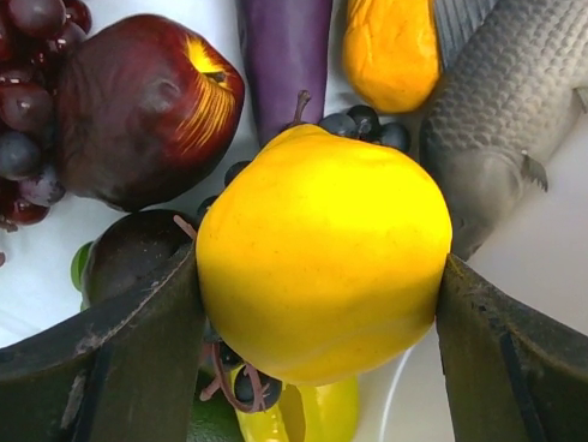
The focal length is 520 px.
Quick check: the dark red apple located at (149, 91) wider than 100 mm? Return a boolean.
false
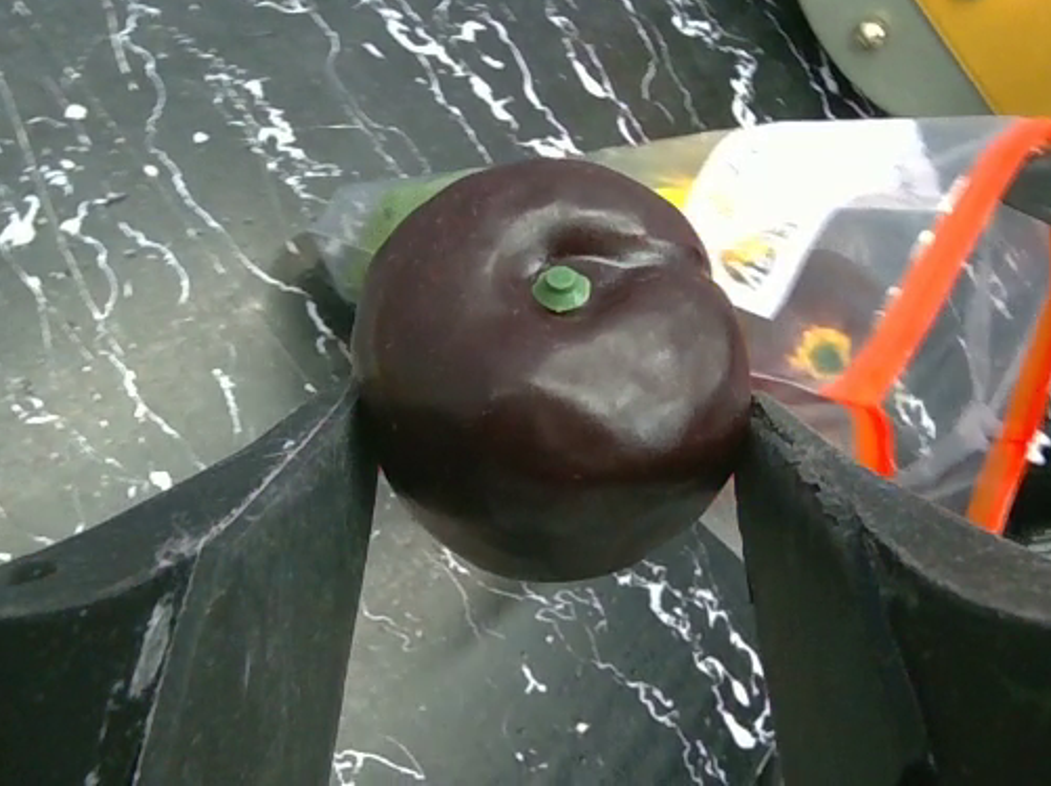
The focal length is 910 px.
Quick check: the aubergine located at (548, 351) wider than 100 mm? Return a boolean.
false
